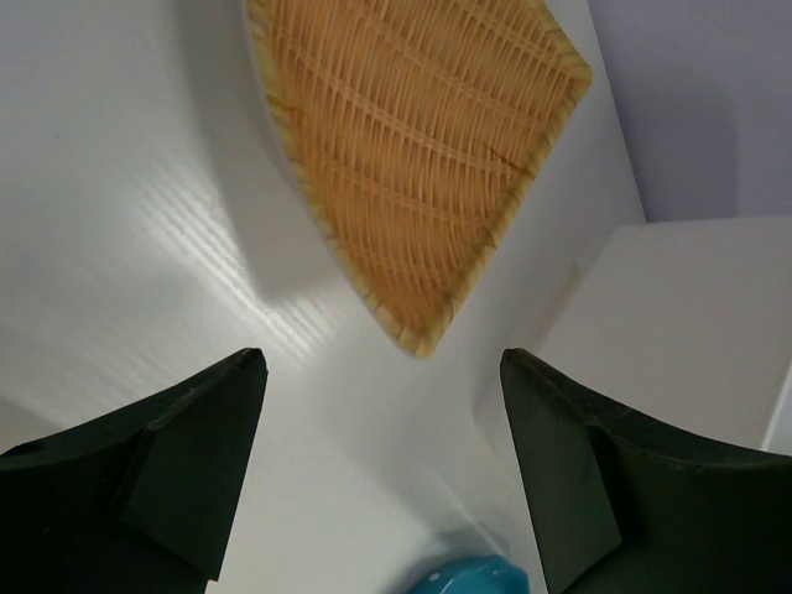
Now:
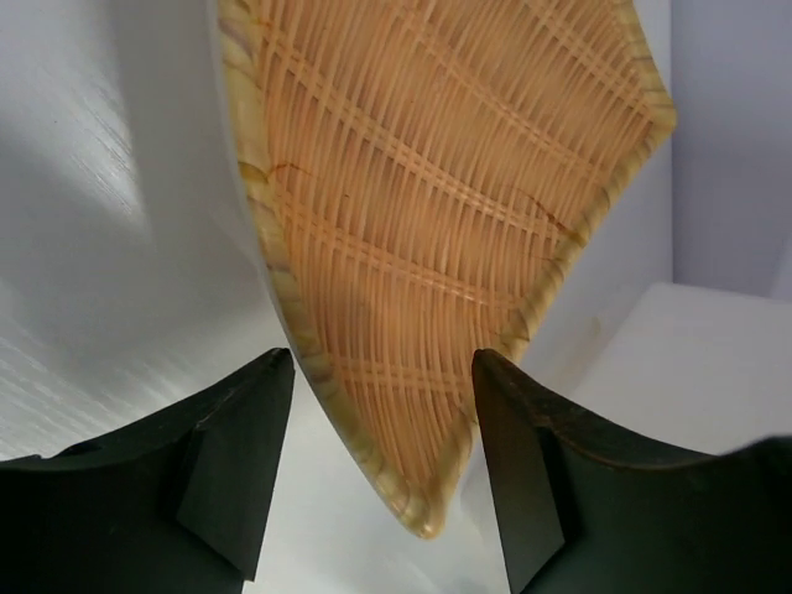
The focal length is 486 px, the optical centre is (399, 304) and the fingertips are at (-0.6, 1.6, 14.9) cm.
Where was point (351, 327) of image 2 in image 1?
[352, 225]
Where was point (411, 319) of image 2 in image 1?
[398, 229]
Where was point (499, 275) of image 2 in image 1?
[466, 202]
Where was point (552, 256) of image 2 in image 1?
[508, 187]
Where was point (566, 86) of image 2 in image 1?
[498, 58]
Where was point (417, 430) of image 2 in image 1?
[408, 297]
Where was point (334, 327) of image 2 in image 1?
[339, 221]
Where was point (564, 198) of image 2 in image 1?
[512, 144]
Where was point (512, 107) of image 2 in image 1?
[459, 78]
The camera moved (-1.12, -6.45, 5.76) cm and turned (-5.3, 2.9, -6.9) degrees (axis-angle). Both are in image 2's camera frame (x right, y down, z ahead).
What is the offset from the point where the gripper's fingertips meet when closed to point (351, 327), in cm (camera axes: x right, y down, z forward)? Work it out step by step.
In image 1: (352, 225)
Lens distortion: small
With the camera's turn undone = (352, 225) rotated by (5.3, -2.9, 6.9) degrees = (339, 171)
Parallax in y = 171 − 327 = -156 px
Pixels from centre = 171 − 304 = -133 px
Depth = (focal length × move down − pixels from centre × move ahead) / parallax = (486 × (-6.45) − (-133) × 5.76) / (-156) = (-3134.7 − (-766.08)) / (-156) = -2368.62 / (-156) = 15.2 cm
Right of the camera = (x − centre x) × depth / focal length = (351 − 399) × 15.2 / 486 = -1.5 cm
Down from the camera = (y − centre y) × depth / focal length = (327 − 304) × 15.2 / 486 = 0.7 cm
From the fingertips = (right, down, depth) − fingertips = (-1.5, 0.7, 15.2) − (-0.6, 1.6, 14.9) = (-0.9, -0.9, 0.3) cm
Would closing now pinch that exact spot? maybe
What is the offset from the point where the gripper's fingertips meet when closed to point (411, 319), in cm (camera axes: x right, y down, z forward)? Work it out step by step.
In image 1: (398, 229)
Lens distortion: small
With the camera's turn undone = (398, 229) rotated by (5.3, -2.9, 6.9) degrees = (385, 181)
Parallax in y = 181 − 319 = -138 px
Pixels from centre = 181 − 304 = -123 px
Depth = (focal length × move down − pixels from centre × move ahead) / parallax = (486 × (-6.45) − (-123) × 5.76) / (-138) = (-3134.7 − (-708.48)) / (-138) = -2426.22 / (-138) = 17.6 cm
Right of the camera = (x − centre x) × depth / focal length = (411 − 399) × 17.6 / 486 = 0.4 cm
Down from the camera = (y − centre y) × depth / focal length = (319 − 304) × 17.6 / 486 = 0.5 cm
From the fingertips = (right, down, depth) − fingertips = (0.4, 0.5, 17.6) − (-0.6, 1.6, 14.9) = (1.0, -1.1, 2.7) cm
Would closing now pinch that exact spot? no
